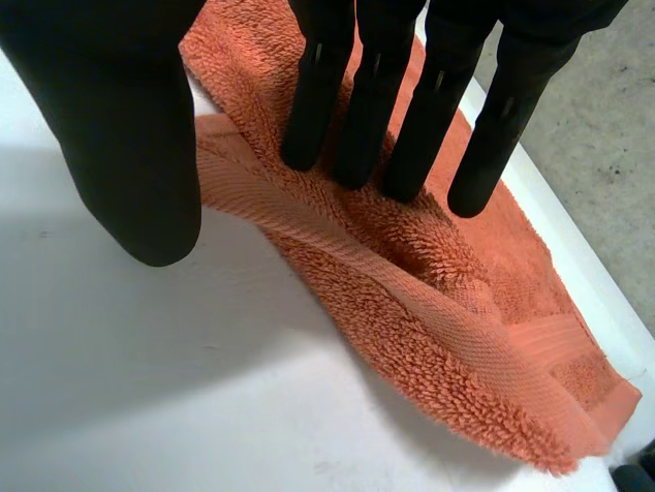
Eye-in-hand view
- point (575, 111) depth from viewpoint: 57.3 cm
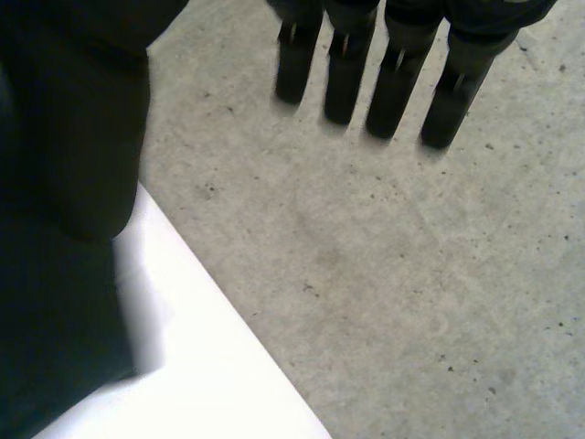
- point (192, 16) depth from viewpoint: 51.0 cm
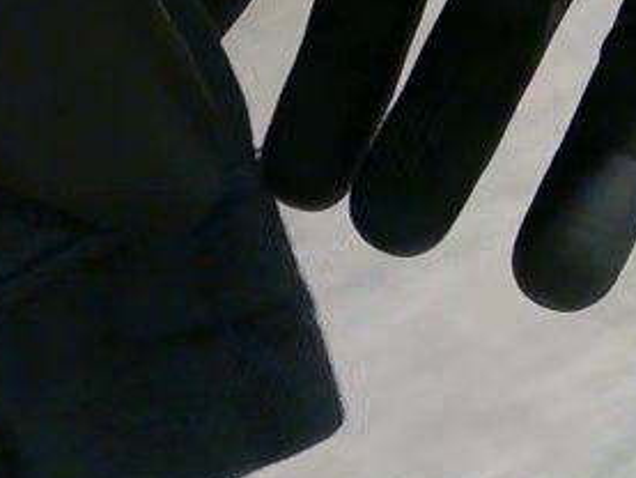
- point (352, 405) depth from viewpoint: 57.4 cm
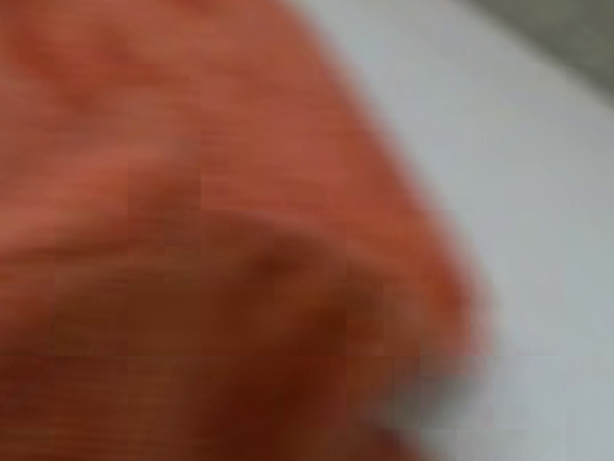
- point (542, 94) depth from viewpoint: 61.8 cm
